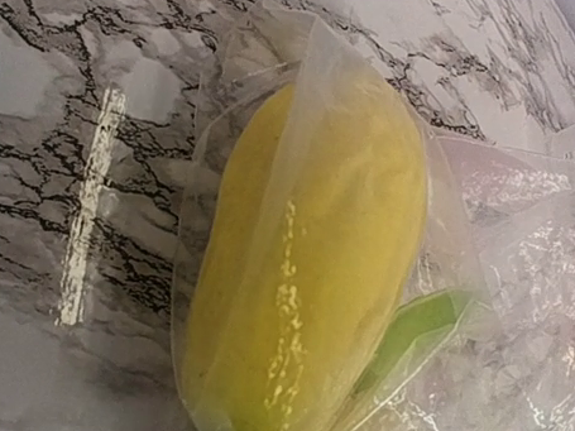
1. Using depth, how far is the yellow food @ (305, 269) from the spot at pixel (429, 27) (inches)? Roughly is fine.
The distance is about 8 in.
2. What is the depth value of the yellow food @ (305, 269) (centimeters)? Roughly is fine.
9 cm from the camera.
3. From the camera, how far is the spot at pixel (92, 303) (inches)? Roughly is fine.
Looks like 4 in.
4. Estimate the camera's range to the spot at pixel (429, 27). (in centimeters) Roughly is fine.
That's 22 cm.
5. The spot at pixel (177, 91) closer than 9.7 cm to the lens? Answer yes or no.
no
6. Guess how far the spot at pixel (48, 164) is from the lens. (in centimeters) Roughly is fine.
About 11 cm.
